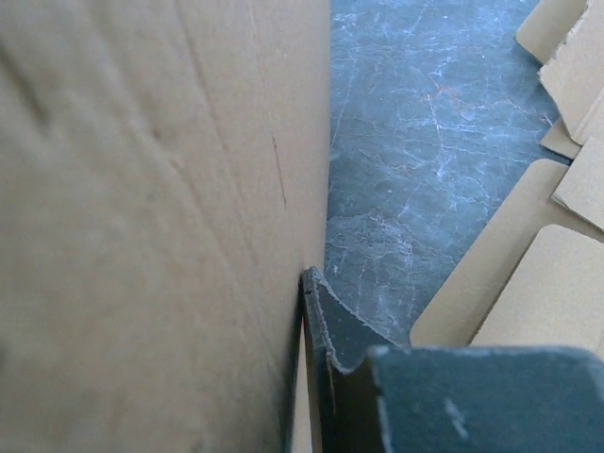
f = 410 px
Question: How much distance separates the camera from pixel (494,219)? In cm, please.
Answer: 27.2

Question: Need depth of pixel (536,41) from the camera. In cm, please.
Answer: 30.5

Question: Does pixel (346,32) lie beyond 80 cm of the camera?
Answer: No.

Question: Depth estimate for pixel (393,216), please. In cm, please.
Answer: 30.7

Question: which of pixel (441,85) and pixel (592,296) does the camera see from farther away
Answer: pixel (441,85)

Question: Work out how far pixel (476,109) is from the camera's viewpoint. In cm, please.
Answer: 32.7

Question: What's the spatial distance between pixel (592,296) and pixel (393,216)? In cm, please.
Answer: 13.2

